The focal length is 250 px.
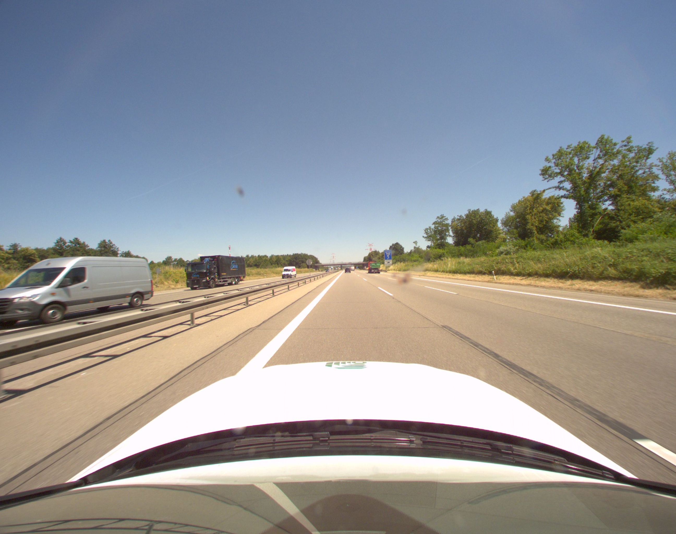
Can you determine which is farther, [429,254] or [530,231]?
[429,254]

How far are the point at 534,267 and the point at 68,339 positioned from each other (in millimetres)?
27327

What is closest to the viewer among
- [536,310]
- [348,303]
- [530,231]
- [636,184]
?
[536,310]

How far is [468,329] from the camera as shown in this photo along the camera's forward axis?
607 cm

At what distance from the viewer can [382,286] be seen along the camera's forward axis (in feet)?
66.9

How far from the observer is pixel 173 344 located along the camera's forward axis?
531 cm

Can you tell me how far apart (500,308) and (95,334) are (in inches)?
430

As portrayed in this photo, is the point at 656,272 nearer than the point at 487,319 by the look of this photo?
No

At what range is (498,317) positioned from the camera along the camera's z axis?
7.43 meters

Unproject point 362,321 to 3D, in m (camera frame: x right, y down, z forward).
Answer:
(0.57, 1.57, 7.23)

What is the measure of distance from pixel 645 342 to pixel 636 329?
1.38m

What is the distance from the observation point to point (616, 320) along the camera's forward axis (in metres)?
6.82

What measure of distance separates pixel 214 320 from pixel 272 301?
4.57 m

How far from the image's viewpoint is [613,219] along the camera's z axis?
34.3m

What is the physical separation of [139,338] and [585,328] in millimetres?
10605

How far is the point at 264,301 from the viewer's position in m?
12.3

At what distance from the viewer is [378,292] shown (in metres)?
15.9

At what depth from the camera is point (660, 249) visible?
14.0 meters

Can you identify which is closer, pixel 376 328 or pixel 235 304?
pixel 376 328

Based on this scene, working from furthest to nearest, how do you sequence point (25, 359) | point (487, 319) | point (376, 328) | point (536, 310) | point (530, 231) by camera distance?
point (530, 231) > point (536, 310) > point (487, 319) > point (376, 328) > point (25, 359)

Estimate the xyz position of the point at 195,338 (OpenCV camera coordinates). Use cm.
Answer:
(-331, 163, 568)

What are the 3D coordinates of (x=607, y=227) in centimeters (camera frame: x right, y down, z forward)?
(3635, -512, 3476)

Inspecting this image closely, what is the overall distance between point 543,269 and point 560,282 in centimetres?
286
